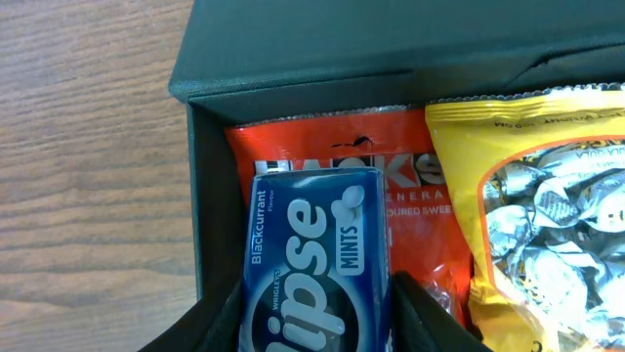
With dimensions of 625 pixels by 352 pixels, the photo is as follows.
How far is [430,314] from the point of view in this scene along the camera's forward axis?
0.07 m

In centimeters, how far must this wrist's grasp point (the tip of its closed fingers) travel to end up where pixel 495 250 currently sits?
6.6

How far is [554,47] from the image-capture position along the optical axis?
9.8 centimetres

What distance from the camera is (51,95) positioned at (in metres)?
0.20

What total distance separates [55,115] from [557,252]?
0.27 metres

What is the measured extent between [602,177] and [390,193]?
70 mm

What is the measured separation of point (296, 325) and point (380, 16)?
0.10 metres

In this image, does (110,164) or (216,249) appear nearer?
(216,249)

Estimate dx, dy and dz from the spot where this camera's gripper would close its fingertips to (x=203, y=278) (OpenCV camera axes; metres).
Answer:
(-0.035, -0.001, 0.008)

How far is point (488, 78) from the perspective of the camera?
0.11 metres

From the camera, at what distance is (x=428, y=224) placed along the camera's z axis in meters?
0.12

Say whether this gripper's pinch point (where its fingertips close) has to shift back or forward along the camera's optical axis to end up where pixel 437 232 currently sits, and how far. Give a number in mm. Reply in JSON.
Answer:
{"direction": "forward", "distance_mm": 28}

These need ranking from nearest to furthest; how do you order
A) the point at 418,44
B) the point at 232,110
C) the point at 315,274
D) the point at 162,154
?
1. the point at 315,274
2. the point at 418,44
3. the point at 232,110
4. the point at 162,154

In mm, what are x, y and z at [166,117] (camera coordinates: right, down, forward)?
(-90, -35, 192)

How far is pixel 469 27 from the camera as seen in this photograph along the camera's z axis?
101mm

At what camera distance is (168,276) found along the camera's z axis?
0.18m

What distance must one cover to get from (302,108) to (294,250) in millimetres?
66

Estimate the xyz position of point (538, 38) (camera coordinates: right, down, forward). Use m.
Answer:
(0.069, -0.042, 0.096)

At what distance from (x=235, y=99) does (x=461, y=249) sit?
3.98 inches

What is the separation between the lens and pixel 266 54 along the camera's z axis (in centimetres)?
10.5

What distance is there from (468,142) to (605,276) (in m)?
0.06

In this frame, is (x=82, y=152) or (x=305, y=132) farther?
(x=82, y=152)

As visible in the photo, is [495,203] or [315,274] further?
[495,203]

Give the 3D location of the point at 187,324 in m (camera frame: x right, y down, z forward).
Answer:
(-0.025, 0.029, 0.063)

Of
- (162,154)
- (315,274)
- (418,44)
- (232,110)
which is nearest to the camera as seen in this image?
(315,274)

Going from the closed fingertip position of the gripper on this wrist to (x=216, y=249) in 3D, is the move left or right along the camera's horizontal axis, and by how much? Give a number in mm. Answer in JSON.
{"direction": "left", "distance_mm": 34}

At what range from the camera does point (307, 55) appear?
10.3 centimetres
